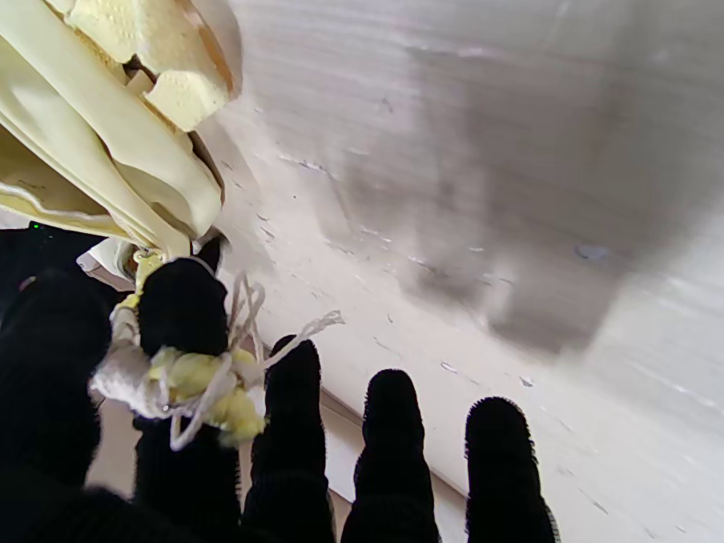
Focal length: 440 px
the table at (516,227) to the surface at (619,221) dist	0.024 m
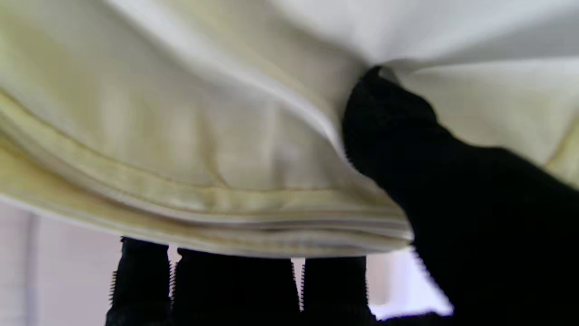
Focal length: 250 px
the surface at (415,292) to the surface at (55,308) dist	0.539 m
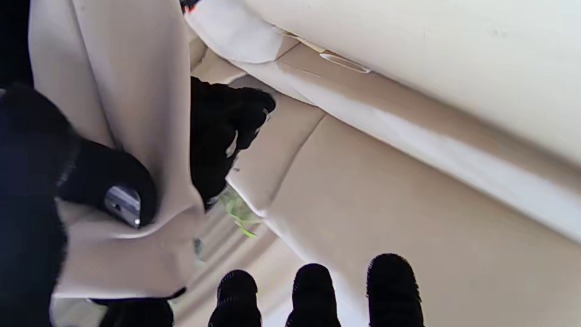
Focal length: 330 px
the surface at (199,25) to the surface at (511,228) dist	0.806 m
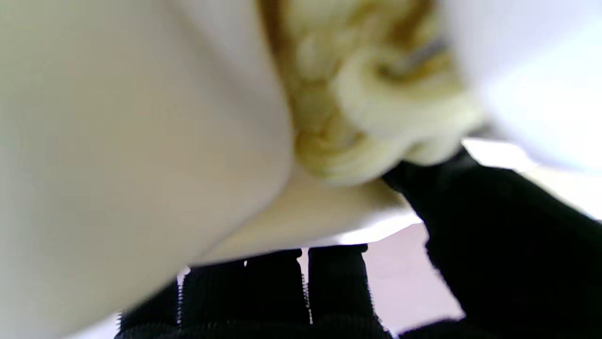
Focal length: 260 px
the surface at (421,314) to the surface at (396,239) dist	0.103 m
